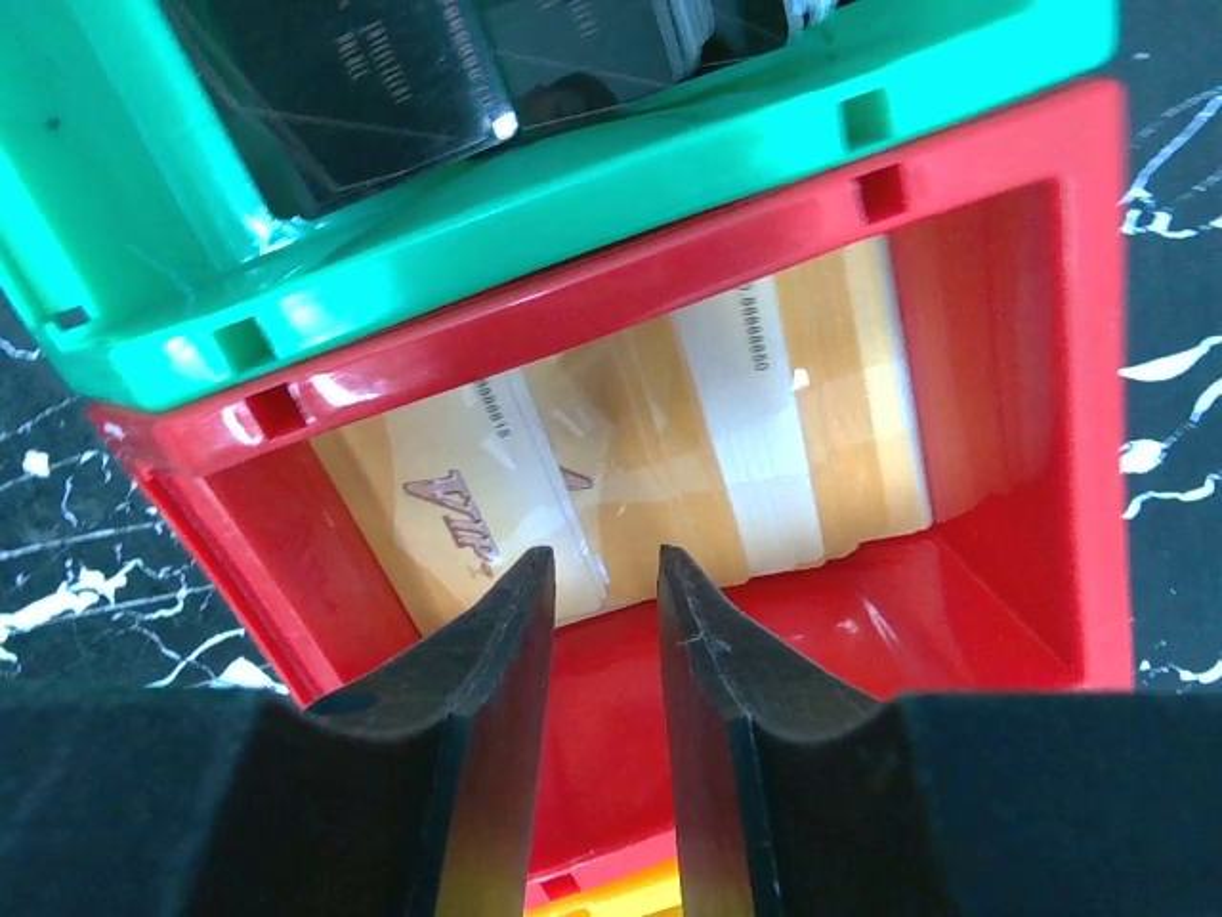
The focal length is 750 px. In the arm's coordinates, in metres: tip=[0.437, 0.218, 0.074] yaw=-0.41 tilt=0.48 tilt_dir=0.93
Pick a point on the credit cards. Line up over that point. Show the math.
Credit cards: at (631, 461)
Where the gripper would land: (587, 485)
Error right in the image ≈ 0.010 m
Error up in the image ≈ 0.007 m
Image right, in the arm's axes = (cos(yaw), sin(yaw)) = (cos(-0.41), sin(-0.41)) = (0.917, -0.399)
Image up, in the arm's axes = (-sin(yaw), cos(yaw)) = (0.399, 0.917)
Move = error right * image right + error up * image up = 0.010 * (0.917, -0.399) + 0.007 * (0.399, 0.917) = (0.012, 0.002) m
Goal = tip + move = (0.437, 0.218) + (0.012, 0.002) = (0.449, 0.220) m
Distance to move = sqrt(0.012^2 + 0.002^2) = 0.012 m
Lined up to begin with (within 0.02 m)? 0.012 < 0.02, so yes
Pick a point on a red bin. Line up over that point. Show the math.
Red bin: at (993, 633)
Where the gripper would land: (587, 485)
Error right in the image ≈ 0.087 m
Error up in the image ≈ -0.023 m
Image right, in the arm's axes = (cos(yaw), sin(yaw)) = (cos(-0.41), sin(-0.41)) = (0.917, -0.399)
Image up, in the arm's axes = (-sin(yaw), cos(yaw)) = (0.399, 0.917)
Move = error right * image right + error up * image up = 0.087 * (0.917, -0.399) + (-0.023) * (0.399, 0.917) = (0.071, -0.056) m
Goal = tip + move = (0.437, 0.218) + (0.071, -0.056) = (0.508, 0.162) m
Distance to move = sqrt(0.071^2 + (-0.056)^2) = 0.090 m
Lined up to begin with (within 0.02 m)? 0.090 >= 0.02, so no
